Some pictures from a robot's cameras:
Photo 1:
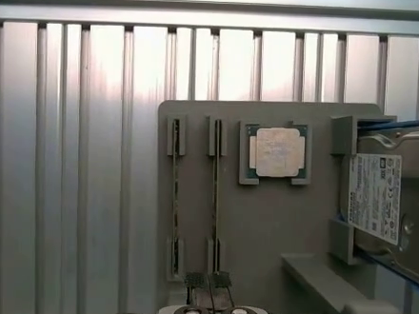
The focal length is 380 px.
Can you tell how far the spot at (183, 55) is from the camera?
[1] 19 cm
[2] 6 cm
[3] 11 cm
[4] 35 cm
4
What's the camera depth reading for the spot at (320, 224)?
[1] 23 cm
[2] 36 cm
2
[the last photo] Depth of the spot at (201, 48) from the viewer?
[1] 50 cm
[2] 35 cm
2
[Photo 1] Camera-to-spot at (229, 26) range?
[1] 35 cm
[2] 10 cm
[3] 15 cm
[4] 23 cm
1
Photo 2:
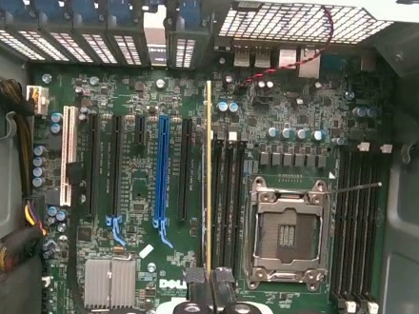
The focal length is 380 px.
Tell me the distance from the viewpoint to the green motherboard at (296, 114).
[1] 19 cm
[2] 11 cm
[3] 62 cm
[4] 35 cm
4
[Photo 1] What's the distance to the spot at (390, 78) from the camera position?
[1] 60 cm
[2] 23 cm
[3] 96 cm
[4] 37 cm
4
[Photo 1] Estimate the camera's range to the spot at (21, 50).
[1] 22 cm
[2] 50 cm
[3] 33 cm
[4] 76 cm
3
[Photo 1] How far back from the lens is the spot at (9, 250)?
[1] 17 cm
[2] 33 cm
2
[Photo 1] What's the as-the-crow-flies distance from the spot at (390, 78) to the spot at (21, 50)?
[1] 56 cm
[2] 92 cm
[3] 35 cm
3
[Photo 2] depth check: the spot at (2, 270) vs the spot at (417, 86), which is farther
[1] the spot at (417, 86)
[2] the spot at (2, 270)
1
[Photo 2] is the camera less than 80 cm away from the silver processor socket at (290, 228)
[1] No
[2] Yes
2
